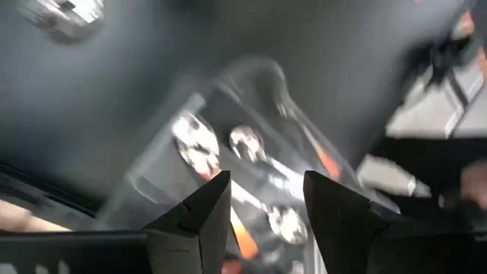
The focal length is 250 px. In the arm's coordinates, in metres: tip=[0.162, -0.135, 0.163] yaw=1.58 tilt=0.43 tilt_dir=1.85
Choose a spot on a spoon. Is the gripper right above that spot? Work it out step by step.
Spoon: at (196, 141)
Where the gripper would land: (190, 122)
Gap right in the image ≈ 0.005 m
Gap up in the image ≈ -0.021 m
Image right, in the arm's axes = (cos(yaw), sin(yaw)) = (cos(1.58), sin(1.58)) = (-0.009, 1.000)
Image up, in the arm's axes = (-sin(yaw), cos(yaw)) = (-1.000, -0.009)
Move = gap right * image right + gap up * image up = 0.005 * (-0.009, 1.000) + (-0.021) * (-1.000, -0.009) = (0.021, 0.005) m
Target = tip + move = (0.162, -0.135) + (0.021, 0.005) = (0.183, -0.130) m
Length of the move = sqrt(0.021^2 + 0.005^2) = 0.022 m
Lined up (within 0.02 m)? 0.022 >= 0.02, so no
